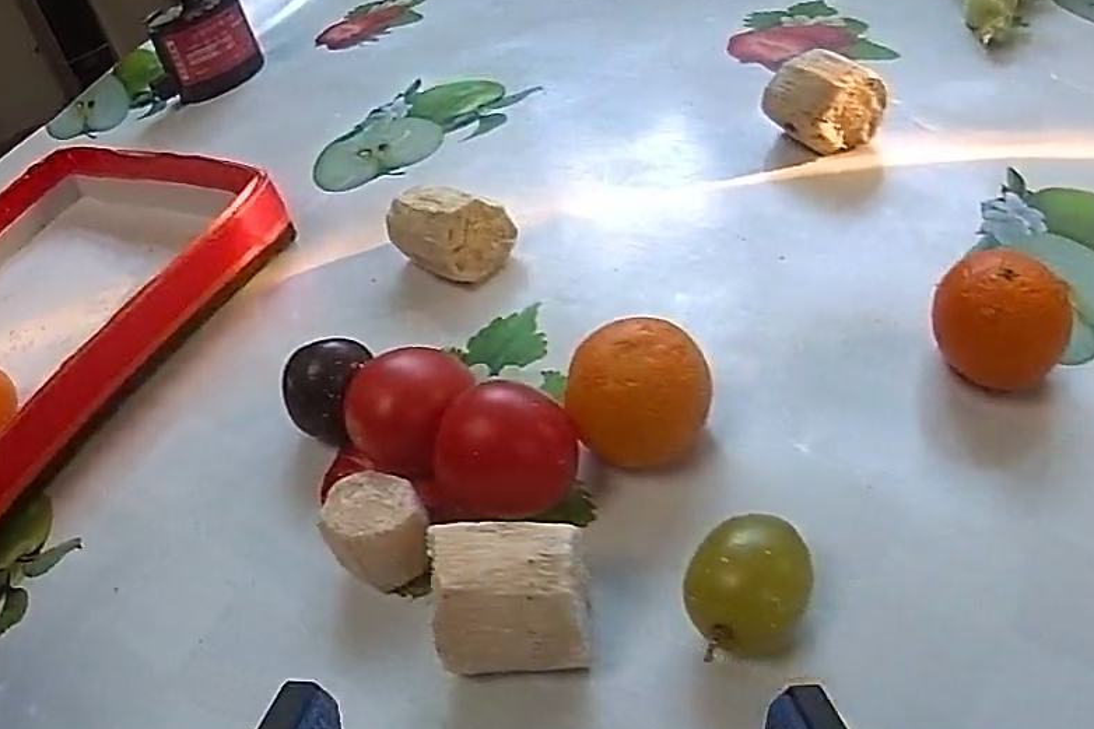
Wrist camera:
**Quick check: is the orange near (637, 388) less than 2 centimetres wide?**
nope

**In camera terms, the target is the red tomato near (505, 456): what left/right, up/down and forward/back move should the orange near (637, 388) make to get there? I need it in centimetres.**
2.9 left; 1.5 down; 0.1 back

